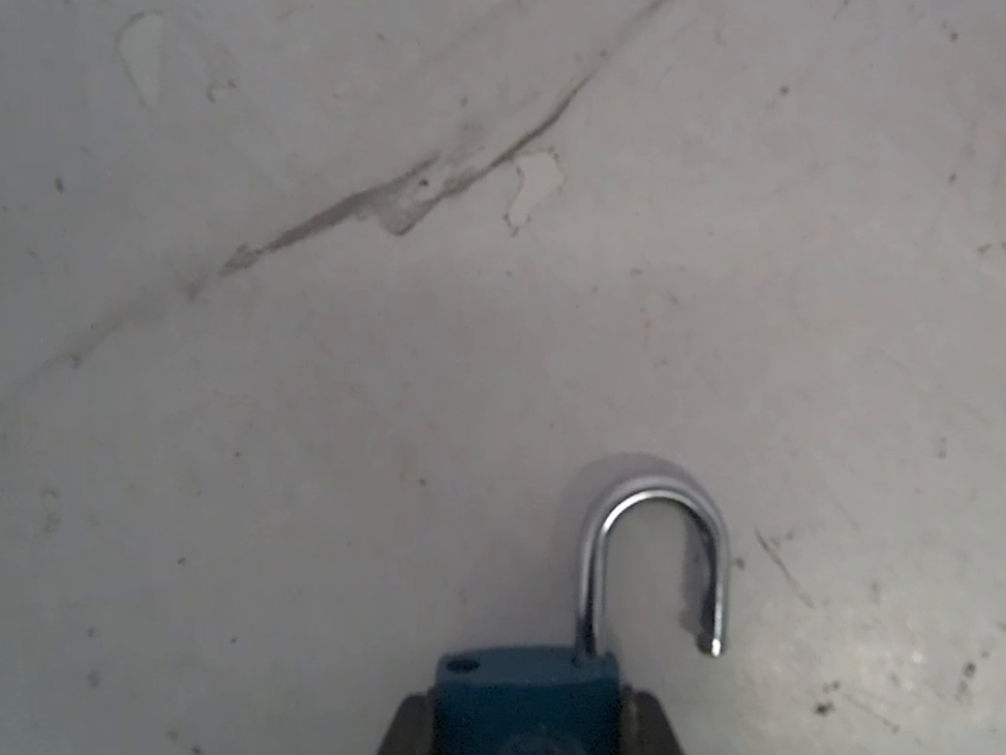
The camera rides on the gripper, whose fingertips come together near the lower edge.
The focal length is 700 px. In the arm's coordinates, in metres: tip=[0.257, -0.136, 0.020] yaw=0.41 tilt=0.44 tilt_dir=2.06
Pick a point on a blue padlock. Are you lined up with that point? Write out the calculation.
Blue padlock: pixel (525, 702)
Spot straight below the gripper: (526, 746)
Offset right in the image ≈ 0.000 m
Offset up in the image ≈ 0.008 m
Image right, in the arm's axes = (cos(yaw), sin(yaw)) = (cos(0.41), sin(0.41)) = (0.917, 0.399)
Image up, in the arm's axes = (-sin(yaw), cos(yaw)) = (-0.399, 0.917)
Move = offset right × image right + offset up × image up = 0.000 × (0.917, 0.399) + 0.008 × (-0.399, 0.917) = (-0.003, 0.007) m
Goal = tip + move = (0.257, -0.136) + (-0.003, 0.007) = (0.254, -0.129) m
Distance to move = √((-0.003)² + 0.007²) = 0.008 m
Lined up (within 0.02 m)? 0.008 < 0.02, so yes
